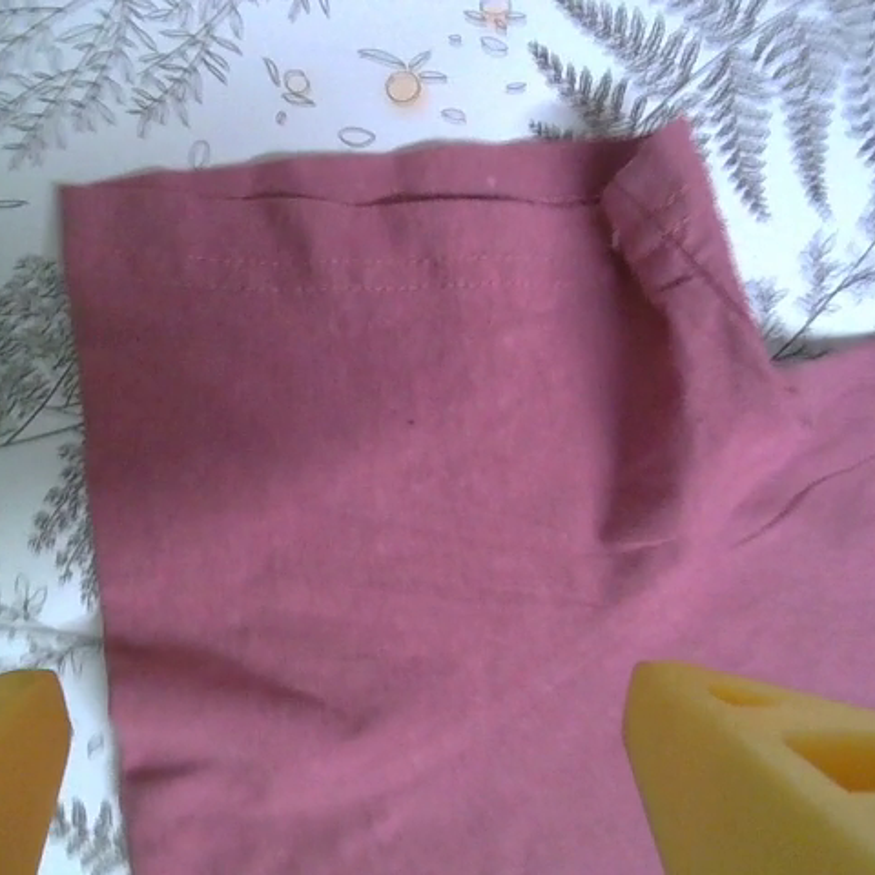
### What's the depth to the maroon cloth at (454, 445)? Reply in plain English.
From the lens, the maroon cloth is about 17.2 centimetres away.

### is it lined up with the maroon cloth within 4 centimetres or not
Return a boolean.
True

